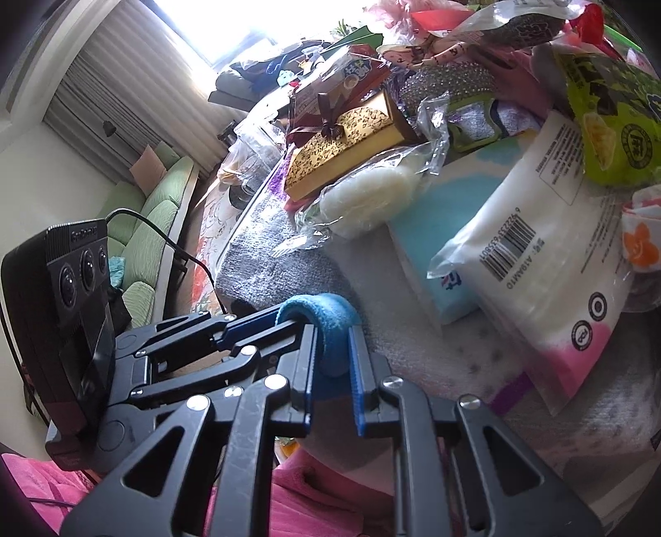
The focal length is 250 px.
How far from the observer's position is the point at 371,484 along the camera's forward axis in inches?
5.64

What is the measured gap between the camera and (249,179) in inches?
24.56

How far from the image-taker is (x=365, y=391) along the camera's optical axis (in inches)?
2.85

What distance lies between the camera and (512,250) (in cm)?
8.0

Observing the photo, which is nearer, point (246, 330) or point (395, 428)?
point (395, 428)

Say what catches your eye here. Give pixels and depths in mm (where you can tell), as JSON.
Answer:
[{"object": "green snack bag", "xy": [616, 119]}, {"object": "white wipes pack", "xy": [549, 264], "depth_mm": 73}, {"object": "band", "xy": [326, 326]}, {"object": "green sofa", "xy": [152, 215]}]

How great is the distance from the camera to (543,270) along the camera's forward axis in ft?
0.241

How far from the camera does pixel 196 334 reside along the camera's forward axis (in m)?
0.129

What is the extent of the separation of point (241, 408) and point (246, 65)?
6.344 feet

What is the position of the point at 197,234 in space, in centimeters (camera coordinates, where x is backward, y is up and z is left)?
(-169.8, 25.9, 100.7)

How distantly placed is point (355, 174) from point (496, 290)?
9.0 cm

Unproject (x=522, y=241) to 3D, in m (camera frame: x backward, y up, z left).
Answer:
(-0.079, 0.011, -0.075)

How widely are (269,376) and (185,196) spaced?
87.16 inches

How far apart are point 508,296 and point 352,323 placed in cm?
7.2

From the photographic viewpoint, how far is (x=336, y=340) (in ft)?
0.365

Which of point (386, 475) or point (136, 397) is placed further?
point (386, 475)

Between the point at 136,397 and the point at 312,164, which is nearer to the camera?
the point at 136,397

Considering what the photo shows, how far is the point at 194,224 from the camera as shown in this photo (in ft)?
6.097
